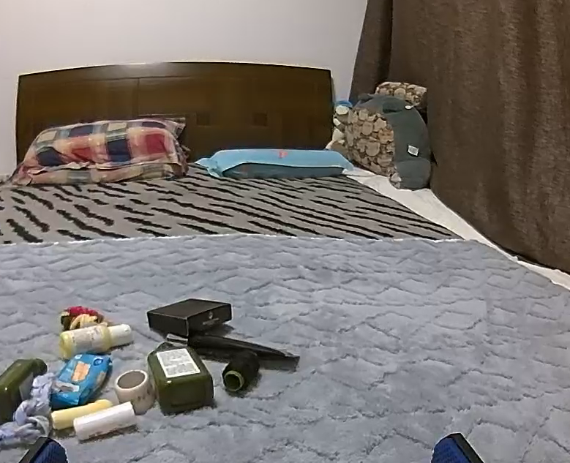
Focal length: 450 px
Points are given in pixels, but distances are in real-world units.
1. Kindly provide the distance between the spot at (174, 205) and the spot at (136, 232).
0.27m
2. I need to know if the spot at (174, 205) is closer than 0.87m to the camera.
No
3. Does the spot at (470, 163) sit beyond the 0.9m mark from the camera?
Yes
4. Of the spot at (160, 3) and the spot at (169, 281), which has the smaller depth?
The spot at (169, 281)
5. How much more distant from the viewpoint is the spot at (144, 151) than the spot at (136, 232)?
0.67m
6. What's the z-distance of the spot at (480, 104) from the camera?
1.26m
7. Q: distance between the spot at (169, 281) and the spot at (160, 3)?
1.73m
